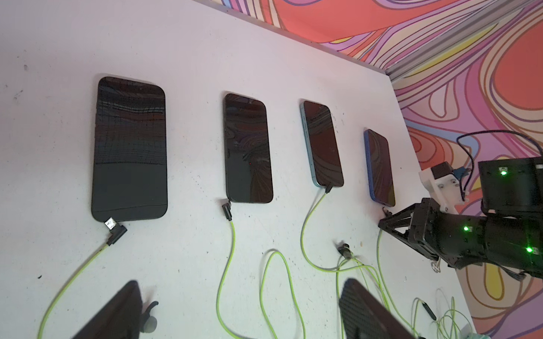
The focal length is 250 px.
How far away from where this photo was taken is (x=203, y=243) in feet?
0.920

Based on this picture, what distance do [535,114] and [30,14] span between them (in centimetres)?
86.4

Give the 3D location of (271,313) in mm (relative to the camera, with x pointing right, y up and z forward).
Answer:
(-3, -161, 312)

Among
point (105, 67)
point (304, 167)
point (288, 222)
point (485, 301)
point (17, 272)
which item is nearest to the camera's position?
point (17, 272)

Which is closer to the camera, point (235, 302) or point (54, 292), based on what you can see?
point (54, 292)

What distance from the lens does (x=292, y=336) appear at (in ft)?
1.059

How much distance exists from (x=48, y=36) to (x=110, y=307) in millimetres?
297

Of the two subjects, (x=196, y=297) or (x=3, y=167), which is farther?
(x=196, y=297)

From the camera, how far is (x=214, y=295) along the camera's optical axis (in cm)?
27.5

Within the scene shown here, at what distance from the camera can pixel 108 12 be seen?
0.906ft

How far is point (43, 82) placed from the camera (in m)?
0.217

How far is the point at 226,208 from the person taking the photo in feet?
0.995

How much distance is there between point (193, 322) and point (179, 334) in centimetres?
1.6

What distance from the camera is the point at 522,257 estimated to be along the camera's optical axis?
34.3 centimetres

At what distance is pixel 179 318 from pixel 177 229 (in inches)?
3.13

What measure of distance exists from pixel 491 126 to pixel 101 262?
0.786m

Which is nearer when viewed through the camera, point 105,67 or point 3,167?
point 3,167

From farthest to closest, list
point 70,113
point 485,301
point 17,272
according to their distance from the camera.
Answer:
1. point 485,301
2. point 70,113
3. point 17,272

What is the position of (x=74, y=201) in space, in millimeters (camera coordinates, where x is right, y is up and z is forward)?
(-183, -28, 212)

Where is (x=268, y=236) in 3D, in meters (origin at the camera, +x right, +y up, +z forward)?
(-0.006, -0.082, 0.340)

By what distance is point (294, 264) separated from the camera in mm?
354

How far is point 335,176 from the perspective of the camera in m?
0.452

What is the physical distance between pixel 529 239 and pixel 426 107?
0.466 metres
